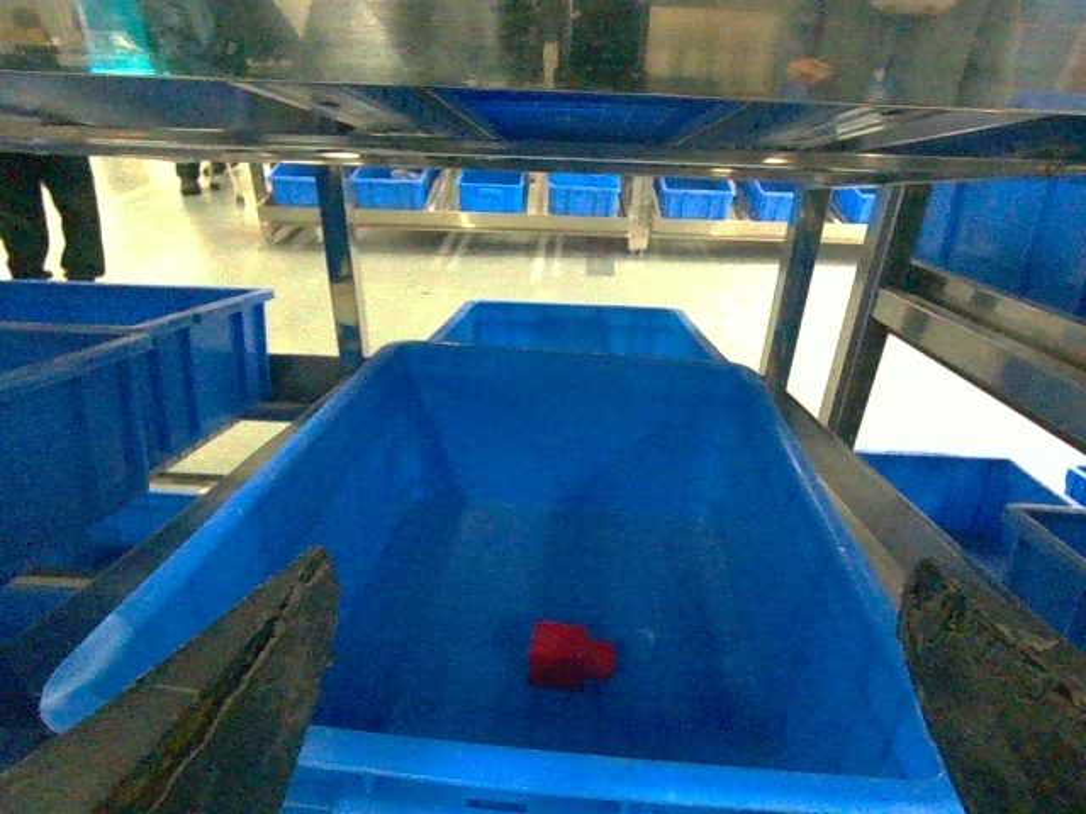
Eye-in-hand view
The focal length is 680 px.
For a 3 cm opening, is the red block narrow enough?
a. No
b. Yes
a

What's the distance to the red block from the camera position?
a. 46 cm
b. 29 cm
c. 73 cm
a

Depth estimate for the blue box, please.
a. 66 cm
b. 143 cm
a

